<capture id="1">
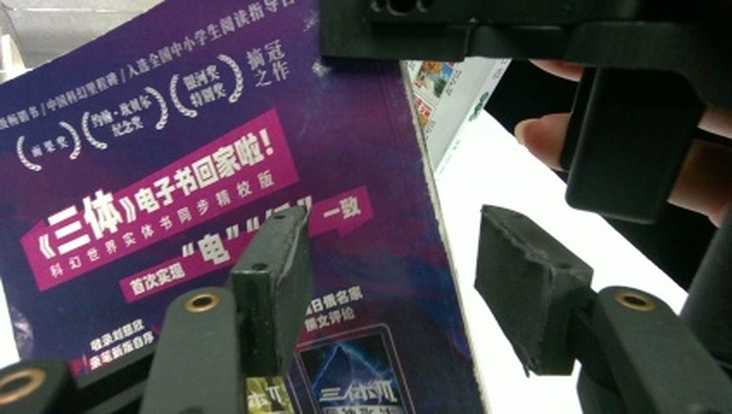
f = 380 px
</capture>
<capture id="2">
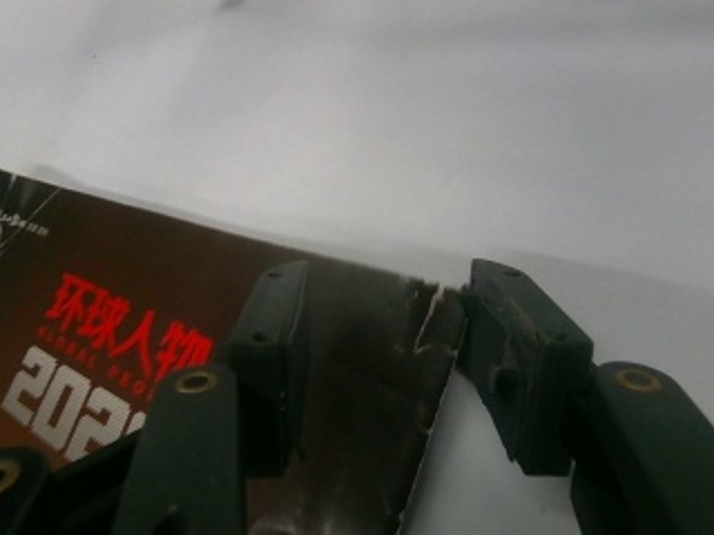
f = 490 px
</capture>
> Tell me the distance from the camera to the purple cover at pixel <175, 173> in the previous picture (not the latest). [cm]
12.7 cm
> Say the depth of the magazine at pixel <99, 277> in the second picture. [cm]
16.2 cm
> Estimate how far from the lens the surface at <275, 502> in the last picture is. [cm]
9.6 cm
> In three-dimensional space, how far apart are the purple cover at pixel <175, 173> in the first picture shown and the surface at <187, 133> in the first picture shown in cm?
2.3 cm
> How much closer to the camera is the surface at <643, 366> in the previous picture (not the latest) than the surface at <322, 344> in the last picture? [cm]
4.3 cm
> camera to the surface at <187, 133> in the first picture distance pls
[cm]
11.0 cm
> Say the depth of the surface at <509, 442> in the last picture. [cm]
7.8 cm
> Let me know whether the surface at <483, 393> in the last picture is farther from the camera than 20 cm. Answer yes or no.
No
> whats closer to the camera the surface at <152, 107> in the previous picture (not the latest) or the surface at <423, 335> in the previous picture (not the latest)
The surface at <423, 335> in the previous picture (not the latest)
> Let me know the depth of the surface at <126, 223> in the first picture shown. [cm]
13.5 cm
